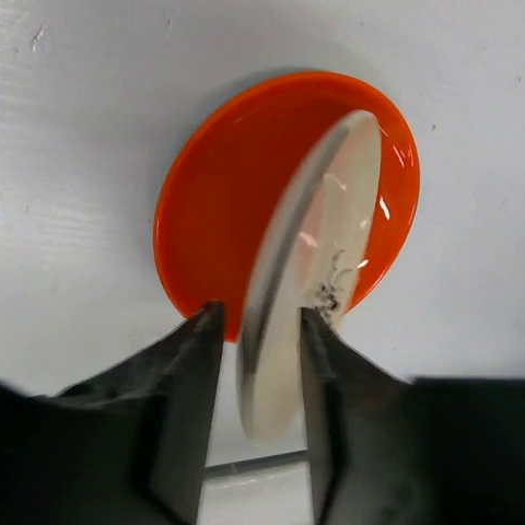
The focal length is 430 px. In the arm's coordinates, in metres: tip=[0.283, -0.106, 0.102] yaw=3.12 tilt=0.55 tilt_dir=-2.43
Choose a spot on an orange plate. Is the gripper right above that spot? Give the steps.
Orange plate: pixel (229, 175)
Spot straight below the gripper: (259, 314)
Error right in the picture ~ 0.016 m, ignoring height (the point only appears left of the landing spot because of the viewpoint)
Error up in the picture ~ 0.024 m
Picture right, in the arm's axes = (cos(yaw), sin(yaw)) = (cos(3.12), sin(3.12)) = (-1.000, 0.022)
Picture up, in the arm's axes = (-sin(yaw), cos(yaw)) = (-0.022, -1.000)
Move = error right * picture right + error up * picture up = 0.016 * (-1.000, 0.022) + 0.024 * (-0.022, -1.000) = (-0.017, -0.024) m
New position = tip + move = (0.283, -0.106) + (-0.017, -0.024) = (0.266, -0.130) m
Length of the move = sqrt((-0.017)**2 + (-0.024)**2) = 0.029 m
Lined up (within 0.02 m)? 0.029 >= 0.02, so no
